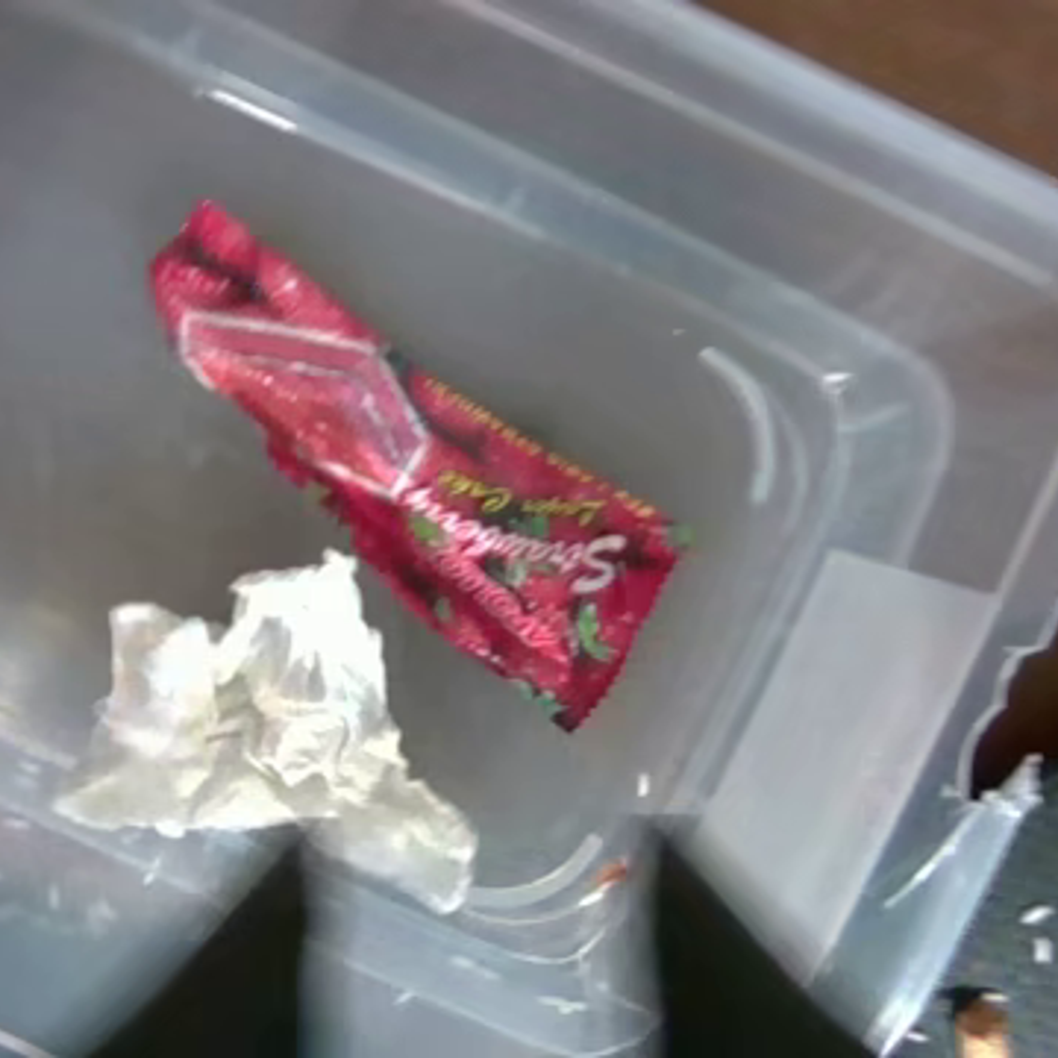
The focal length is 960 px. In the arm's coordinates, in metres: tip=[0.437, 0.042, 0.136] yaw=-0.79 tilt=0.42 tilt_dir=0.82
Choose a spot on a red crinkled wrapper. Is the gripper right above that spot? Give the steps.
Red crinkled wrapper: at (521, 553)
Spot straight below the gripper: (489, 660)
Offset right in the image: about 0.006 m
Offset up in the image: about 0.025 m
Image right, in the arm's axes = (cos(yaw), sin(yaw)) = (cos(-0.79), sin(-0.79)) = (0.704, -0.710)
Image up, in the arm's axes = (-sin(yaw), cos(yaw)) = (0.710, 0.704)
Move = offset right * image right + offset up * image up = 0.006 * (0.704, -0.710) + 0.025 * (0.710, 0.704) = (0.022, 0.013) m
Target = tip + move = (0.437, 0.042) + (0.022, 0.013) = (0.459, 0.055) m
Distance to move = sqrt(0.022^2 + 0.013^2) = 0.026 m
Lined up (within 0.02 m)? 0.026 >= 0.02, so no
